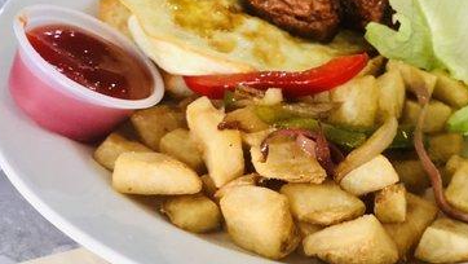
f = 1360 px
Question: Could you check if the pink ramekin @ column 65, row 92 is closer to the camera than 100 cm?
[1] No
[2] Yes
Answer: 2

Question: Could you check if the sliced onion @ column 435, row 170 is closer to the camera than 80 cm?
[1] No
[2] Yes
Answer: 2

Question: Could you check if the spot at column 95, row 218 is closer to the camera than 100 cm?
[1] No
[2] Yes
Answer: 2

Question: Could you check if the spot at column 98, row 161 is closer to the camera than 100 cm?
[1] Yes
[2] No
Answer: 1

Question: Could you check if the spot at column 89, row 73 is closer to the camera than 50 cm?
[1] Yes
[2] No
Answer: 2

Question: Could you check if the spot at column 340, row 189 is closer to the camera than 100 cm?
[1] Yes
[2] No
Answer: 1

